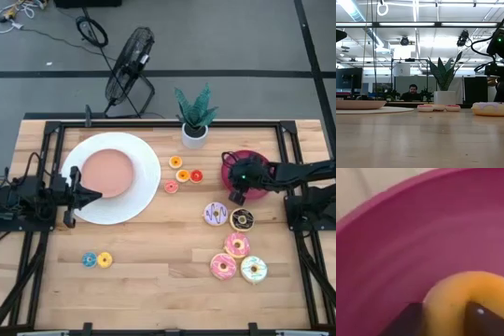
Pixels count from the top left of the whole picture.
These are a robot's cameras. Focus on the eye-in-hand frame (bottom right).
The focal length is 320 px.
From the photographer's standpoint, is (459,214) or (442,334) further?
(459,214)

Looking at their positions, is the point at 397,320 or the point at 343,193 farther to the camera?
the point at 343,193

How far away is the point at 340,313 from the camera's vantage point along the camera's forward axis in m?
0.10

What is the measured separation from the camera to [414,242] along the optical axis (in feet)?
0.38

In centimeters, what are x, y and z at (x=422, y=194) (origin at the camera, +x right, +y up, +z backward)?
(0.1, 1.9, -11.1)

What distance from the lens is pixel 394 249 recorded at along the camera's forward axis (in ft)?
0.37

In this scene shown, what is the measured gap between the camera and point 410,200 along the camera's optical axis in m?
0.11

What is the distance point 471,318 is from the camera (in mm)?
95

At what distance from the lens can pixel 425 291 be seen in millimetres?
117

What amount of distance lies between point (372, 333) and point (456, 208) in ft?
0.17

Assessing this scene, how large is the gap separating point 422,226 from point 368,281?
2.7 centimetres

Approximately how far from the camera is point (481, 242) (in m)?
0.12

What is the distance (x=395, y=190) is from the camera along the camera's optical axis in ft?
0.35

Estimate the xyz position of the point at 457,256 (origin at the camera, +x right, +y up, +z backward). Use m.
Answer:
(0.014, -0.002, -0.122)
